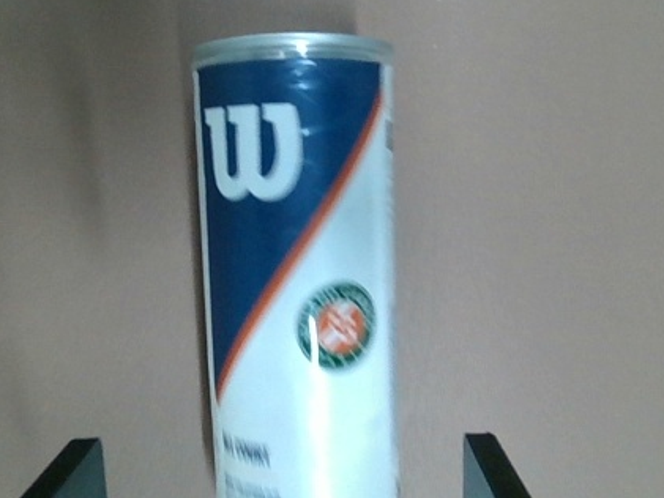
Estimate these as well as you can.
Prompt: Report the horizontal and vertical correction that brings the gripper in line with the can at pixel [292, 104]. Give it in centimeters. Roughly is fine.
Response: 0 cm right; 9 cm up

